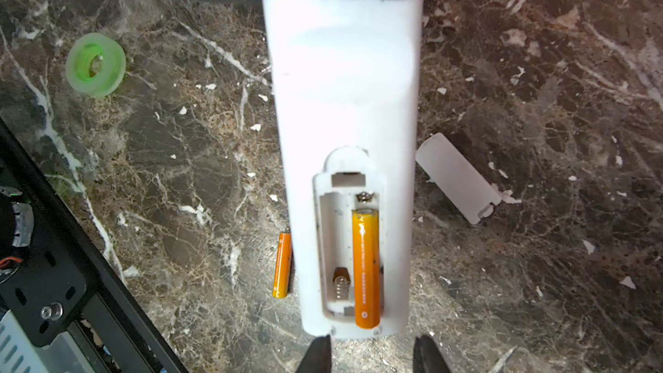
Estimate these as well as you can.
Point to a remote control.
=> x=342, y=84
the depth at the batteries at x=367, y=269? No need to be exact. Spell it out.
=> Twelve centimetres.
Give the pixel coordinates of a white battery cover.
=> x=456, y=178
